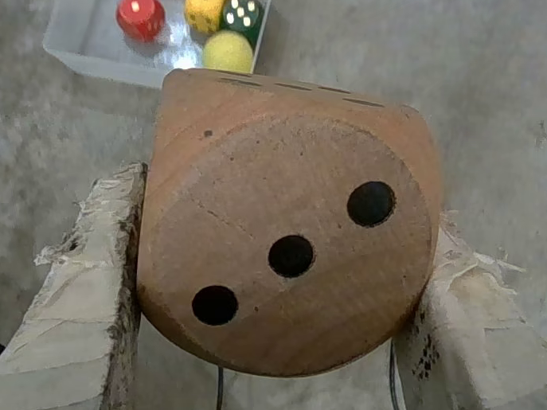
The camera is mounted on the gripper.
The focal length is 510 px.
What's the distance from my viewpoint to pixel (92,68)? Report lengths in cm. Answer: Somewhere near 64.7 cm.
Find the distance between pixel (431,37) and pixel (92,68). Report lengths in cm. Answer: Roughly 44.4 cm.
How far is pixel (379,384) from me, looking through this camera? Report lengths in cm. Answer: 60.5 cm or so.
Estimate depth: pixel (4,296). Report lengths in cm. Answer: Maybe 61.9 cm.
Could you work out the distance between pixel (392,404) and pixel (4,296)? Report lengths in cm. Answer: About 49.3 cm, straight-line.
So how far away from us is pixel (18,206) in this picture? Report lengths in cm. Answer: Roughly 64.2 cm.
